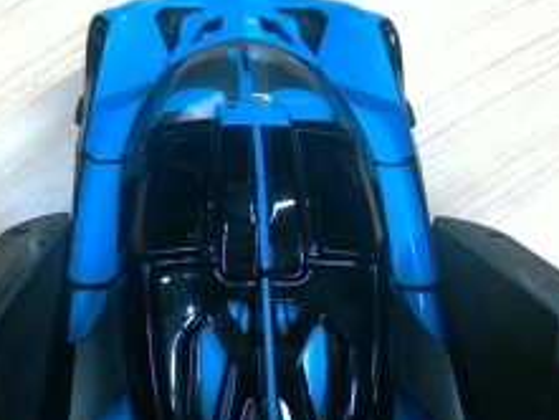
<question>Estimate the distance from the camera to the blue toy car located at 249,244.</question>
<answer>Around 8 cm</answer>
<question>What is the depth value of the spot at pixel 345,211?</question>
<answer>Around 9 cm</answer>
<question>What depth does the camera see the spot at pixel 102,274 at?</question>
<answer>Around 8 cm</answer>
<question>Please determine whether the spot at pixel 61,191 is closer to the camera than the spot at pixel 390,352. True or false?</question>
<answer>False</answer>
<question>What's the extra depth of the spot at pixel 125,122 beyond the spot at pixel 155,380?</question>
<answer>Around 2 cm</answer>
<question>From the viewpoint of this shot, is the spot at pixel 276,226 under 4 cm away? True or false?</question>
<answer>False</answer>
